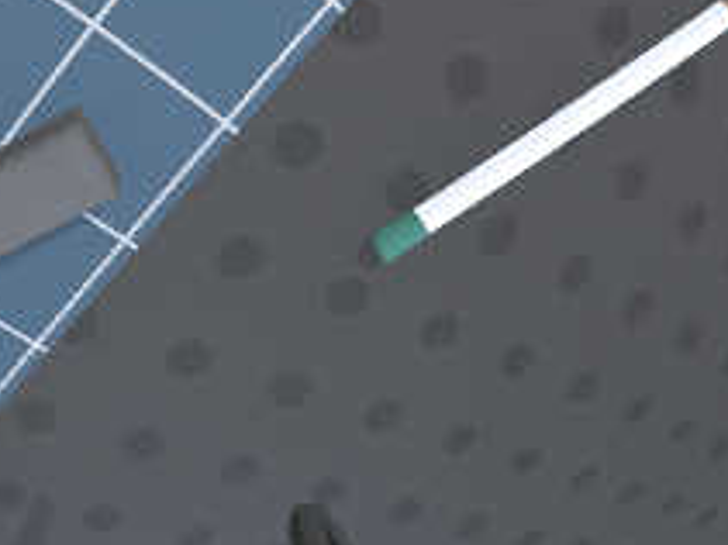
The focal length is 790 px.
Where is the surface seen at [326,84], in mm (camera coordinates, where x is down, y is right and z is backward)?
(-46, -8, -195)

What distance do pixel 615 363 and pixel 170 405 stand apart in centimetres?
15.8

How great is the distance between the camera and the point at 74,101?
0.175 metres

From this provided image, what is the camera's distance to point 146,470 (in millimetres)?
236

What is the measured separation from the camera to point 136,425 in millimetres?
227

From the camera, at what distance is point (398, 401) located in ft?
0.833

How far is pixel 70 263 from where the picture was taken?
7.64 inches

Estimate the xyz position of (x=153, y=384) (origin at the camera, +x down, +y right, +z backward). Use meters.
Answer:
(0.032, -0.060, -0.221)

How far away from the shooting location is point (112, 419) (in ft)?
0.731

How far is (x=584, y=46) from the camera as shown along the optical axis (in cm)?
21.4

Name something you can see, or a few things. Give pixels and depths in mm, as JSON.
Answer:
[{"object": "pencil", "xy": [553, 129], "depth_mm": 215}, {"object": "block", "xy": [18, 191], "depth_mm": 165}]

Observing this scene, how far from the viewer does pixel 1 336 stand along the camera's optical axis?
0.197 meters
